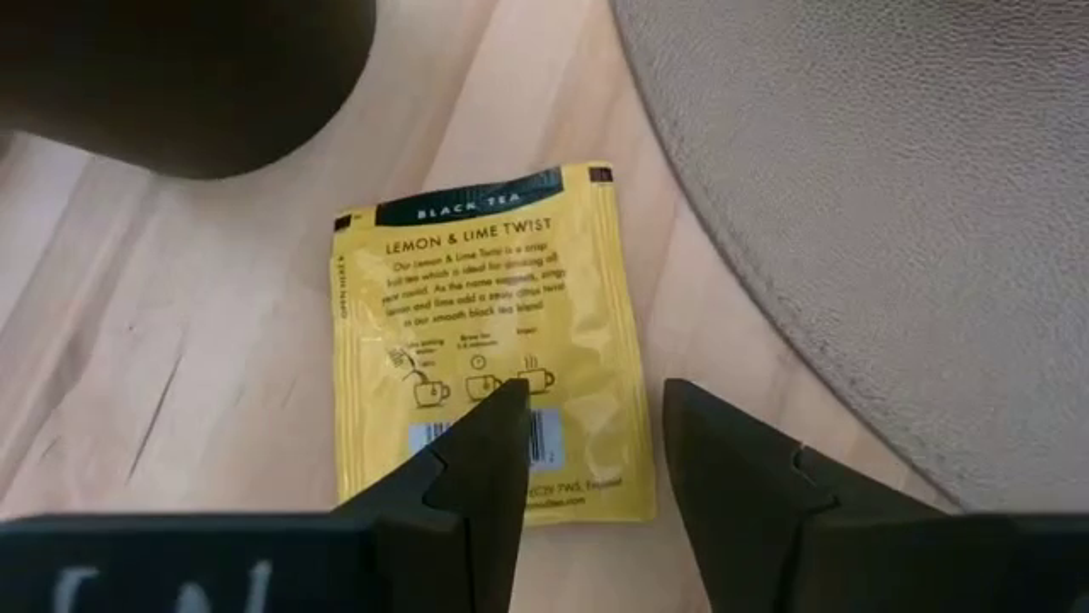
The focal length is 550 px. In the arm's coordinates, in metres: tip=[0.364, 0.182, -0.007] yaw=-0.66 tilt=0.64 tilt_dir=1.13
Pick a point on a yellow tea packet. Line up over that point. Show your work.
Yellow tea packet: at (494, 341)
Spot straight below the gripper: (600, 407)
Error right in the image ≈ -0.020 m
Error up in the image ≈ 0.012 m
Image right, in the arm's axes = (cos(yaw), sin(yaw)) = (cos(-0.66), sin(-0.66)) = (0.790, -0.613)
Image up, in the arm's axes = (-sin(yaw), cos(yaw)) = (0.613, 0.790)
Move = error right · image right + error up · image up = -0.020 · (0.790, -0.613) + 0.012 · (0.613, 0.790) = (-0.008, 0.022) m
New position = tip + move = (0.364, 0.182) + (-0.008, 0.022) = (0.356, 0.204) m
Length of the move = √((-0.008)² + 0.022²) = 0.023 m
Lined up before the move (within 0.02 m)? 0.023 ≥ 0.02, so no
